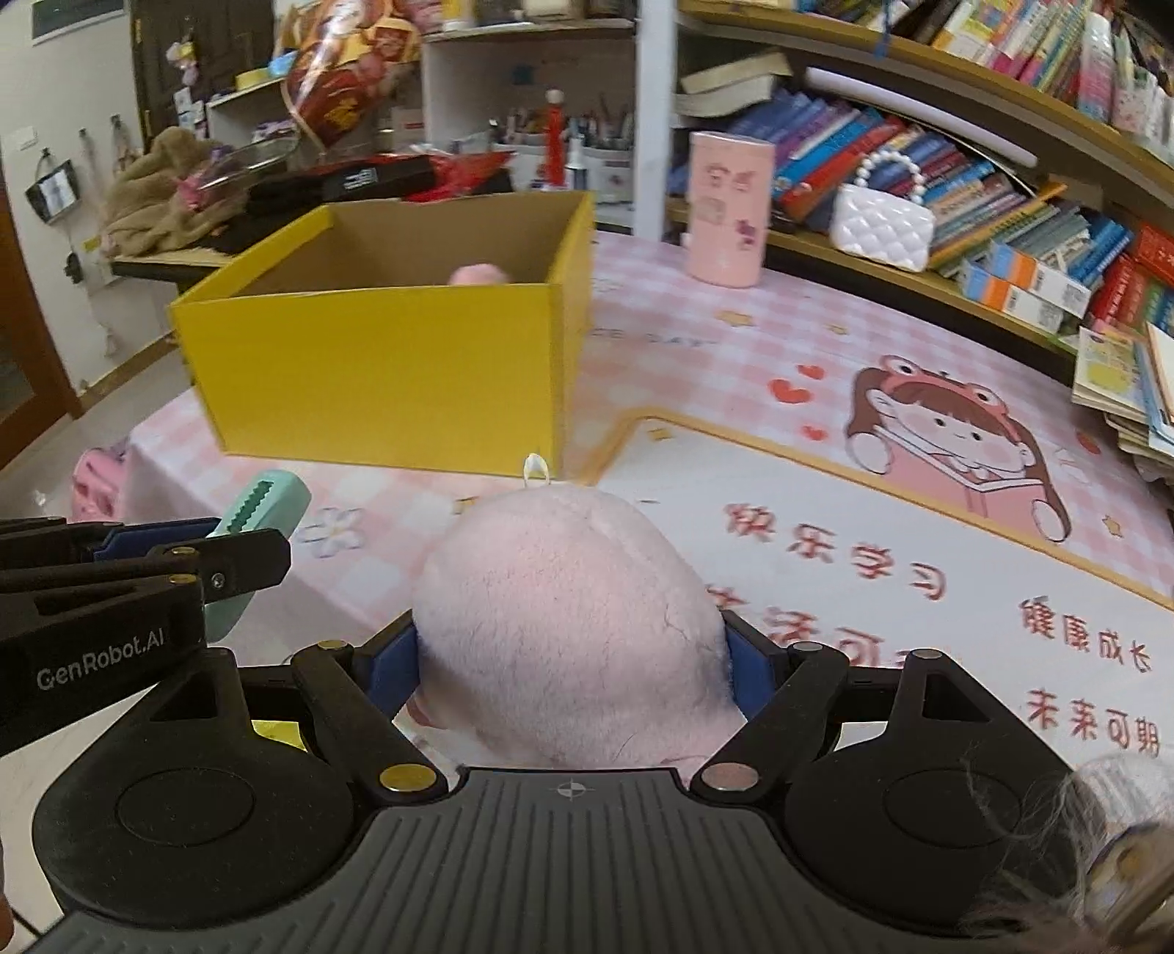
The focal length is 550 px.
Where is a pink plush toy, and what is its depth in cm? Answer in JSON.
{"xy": [572, 643], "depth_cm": 11.0}
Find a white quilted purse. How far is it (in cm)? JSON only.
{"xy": [878, 227], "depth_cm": 52.6}
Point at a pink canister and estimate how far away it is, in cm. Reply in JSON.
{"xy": [731, 170], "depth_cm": 46.8}
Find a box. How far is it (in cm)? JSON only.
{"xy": [332, 343], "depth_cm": 27.0}
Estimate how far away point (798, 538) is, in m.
0.289
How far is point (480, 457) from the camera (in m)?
0.316
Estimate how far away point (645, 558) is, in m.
0.122
